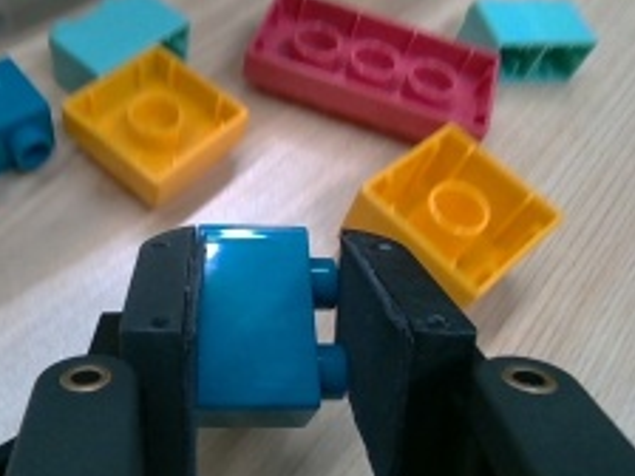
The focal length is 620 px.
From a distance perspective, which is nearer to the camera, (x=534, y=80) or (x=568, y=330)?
(x=568, y=330)

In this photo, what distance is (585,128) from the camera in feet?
0.634

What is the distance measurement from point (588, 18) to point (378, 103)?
0.105 m

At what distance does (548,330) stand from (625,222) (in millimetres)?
44

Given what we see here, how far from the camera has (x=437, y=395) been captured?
75mm

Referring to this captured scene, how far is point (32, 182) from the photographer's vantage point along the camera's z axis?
0.452 feet

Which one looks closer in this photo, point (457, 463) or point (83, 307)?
point (457, 463)

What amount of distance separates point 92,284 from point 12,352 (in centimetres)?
2.2

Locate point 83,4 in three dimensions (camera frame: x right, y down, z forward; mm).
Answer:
(-66, -67, 167)

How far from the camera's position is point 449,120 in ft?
0.535

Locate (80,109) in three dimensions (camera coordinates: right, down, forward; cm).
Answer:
(-5.6, -3.1, 13.9)

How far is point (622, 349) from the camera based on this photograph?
15.3 cm

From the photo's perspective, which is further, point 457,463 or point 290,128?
point 290,128

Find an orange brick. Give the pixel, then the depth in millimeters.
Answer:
(157,123), 147 millimeters

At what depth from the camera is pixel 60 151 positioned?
0.145 meters

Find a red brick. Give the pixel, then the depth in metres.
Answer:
[375, 60], 0.175 metres

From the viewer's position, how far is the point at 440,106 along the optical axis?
169mm

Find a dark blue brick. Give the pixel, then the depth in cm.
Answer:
(253,332), 8.7 cm

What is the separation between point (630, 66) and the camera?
8.46 inches

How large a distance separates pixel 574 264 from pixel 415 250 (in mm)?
56
